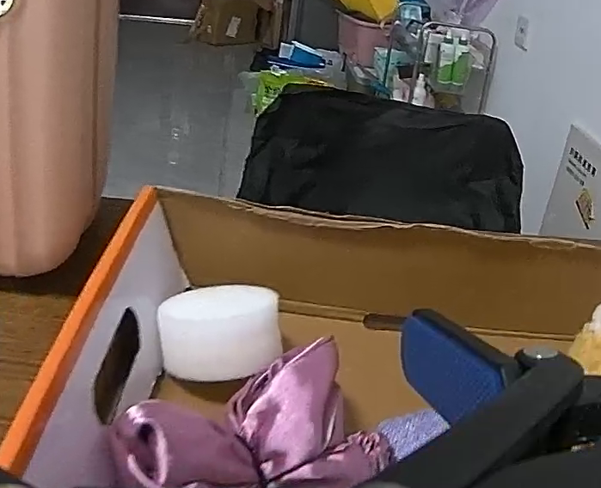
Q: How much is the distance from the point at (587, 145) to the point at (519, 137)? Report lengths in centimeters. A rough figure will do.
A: About 38 cm
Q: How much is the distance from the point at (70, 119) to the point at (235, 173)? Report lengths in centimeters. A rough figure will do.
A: About 218 cm
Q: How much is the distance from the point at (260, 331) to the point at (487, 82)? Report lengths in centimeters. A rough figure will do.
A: About 180 cm
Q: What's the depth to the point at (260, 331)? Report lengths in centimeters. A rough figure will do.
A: About 30 cm
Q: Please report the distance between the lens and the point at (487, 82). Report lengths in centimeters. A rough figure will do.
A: About 191 cm
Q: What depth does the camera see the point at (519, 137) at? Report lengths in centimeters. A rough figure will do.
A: About 170 cm
